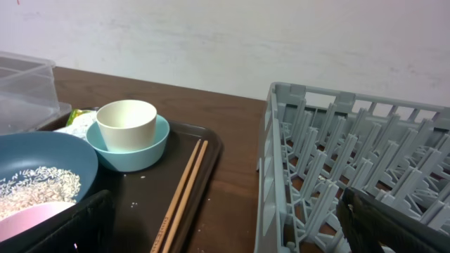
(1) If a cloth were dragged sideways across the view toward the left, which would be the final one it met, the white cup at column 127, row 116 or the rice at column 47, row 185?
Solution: the rice
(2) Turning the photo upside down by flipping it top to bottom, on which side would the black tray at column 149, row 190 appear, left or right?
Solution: left
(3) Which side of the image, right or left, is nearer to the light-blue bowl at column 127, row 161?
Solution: left
